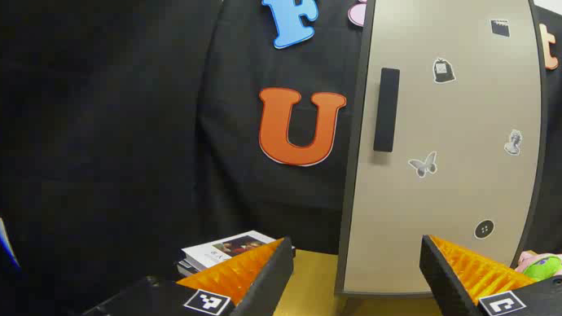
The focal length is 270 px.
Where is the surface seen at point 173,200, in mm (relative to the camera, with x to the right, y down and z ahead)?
(-398, 179, 885)

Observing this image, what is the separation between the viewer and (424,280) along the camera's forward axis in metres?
0.388

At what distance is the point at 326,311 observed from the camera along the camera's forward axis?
1.677ft

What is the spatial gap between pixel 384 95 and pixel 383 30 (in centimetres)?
13.6

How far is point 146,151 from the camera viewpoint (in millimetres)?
784

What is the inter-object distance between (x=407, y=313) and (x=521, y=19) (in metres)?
0.790

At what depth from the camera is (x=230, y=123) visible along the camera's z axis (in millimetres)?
931

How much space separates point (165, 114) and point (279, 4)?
0.645m

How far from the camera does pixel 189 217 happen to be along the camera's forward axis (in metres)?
0.941

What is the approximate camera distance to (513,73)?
29.9cm

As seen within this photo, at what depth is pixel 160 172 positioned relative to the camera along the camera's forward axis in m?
0.835

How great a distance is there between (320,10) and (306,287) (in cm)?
106.1

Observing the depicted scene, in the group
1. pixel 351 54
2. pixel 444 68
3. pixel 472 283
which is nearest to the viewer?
pixel 472 283

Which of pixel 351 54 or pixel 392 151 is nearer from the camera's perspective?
pixel 392 151

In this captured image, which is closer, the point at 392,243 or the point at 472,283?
the point at 472,283

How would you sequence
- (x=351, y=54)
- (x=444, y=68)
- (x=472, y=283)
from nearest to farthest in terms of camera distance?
(x=472, y=283)
(x=444, y=68)
(x=351, y=54)

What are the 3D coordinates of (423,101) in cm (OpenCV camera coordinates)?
(22.3, -10.1, 35.7)

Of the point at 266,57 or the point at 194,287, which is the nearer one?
the point at 194,287

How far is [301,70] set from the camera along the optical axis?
2.849 feet

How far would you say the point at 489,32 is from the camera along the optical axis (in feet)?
1.001

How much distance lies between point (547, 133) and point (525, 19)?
72.0cm

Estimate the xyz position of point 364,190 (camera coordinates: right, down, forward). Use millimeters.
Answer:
(130, 62, 398)

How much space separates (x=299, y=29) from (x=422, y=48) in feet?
2.117
